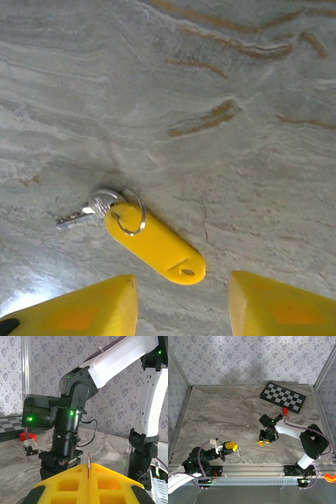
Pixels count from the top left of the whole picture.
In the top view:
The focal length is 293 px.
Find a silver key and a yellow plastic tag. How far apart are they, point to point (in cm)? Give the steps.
Silver key: pixel (80, 214), depth ≈ 12.6 cm
Yellow plastic tag: pixel (155, 244), depth ≈ 11.8 cm
Gap across the image ≈ 3.5 cm
Depth gap = 12.6 - 11.8 = 0.8 cm
Distance = √(gap across the image² + depth gap²) = √(3.5² + 0.8²) = 3.6 cm
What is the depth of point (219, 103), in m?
0.086
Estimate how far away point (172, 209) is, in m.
0.111
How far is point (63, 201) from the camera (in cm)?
12.5
